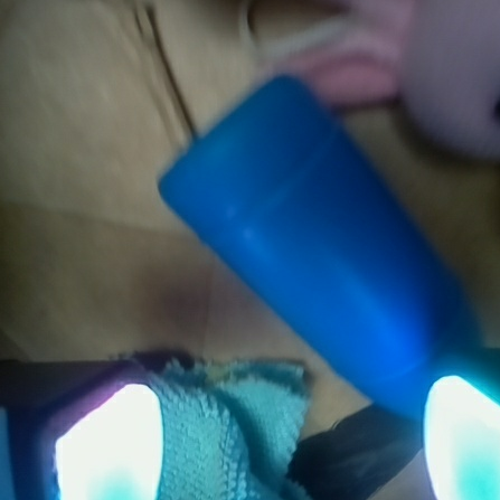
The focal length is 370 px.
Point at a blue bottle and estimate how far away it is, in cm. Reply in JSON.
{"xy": [276, 189], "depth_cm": 5.8}
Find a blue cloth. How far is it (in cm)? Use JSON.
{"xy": [226, 465], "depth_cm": 9.3}
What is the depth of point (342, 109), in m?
0.082
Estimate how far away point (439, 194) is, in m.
0.090
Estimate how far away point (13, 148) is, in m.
0.091
